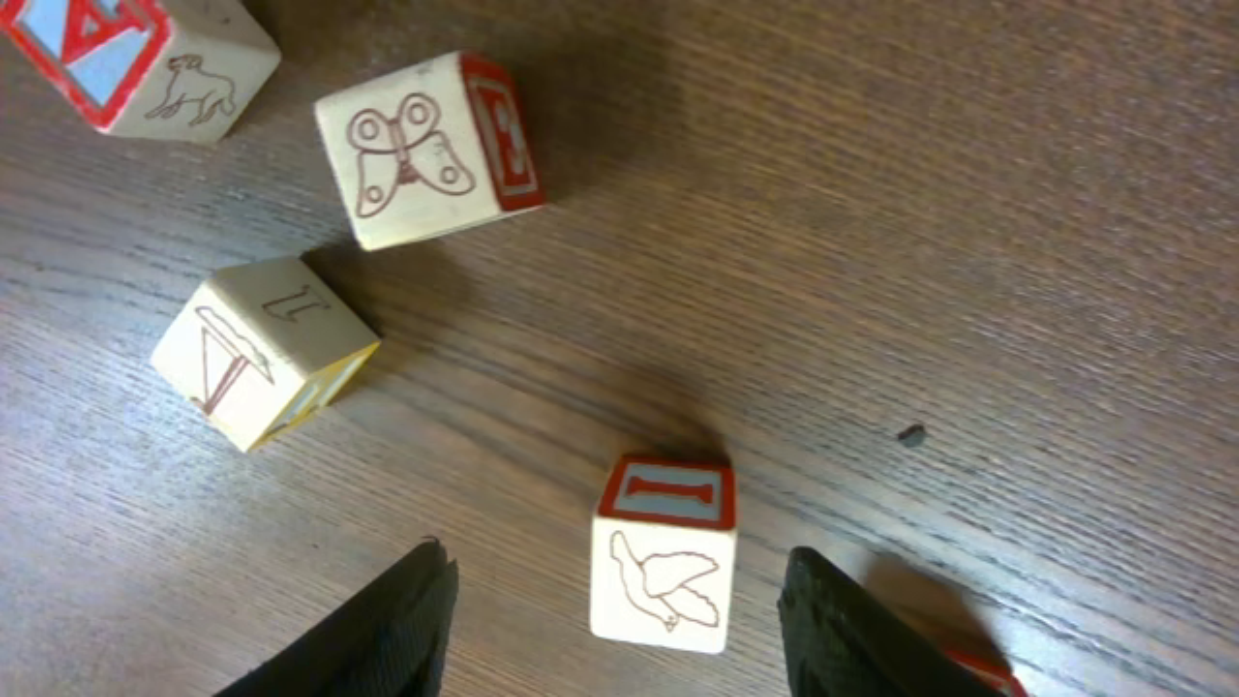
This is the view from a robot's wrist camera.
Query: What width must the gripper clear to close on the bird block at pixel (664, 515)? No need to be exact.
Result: It's about 1 inch across.
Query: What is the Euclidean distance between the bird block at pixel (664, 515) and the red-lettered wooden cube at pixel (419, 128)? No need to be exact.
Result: Roughly 4 inches.
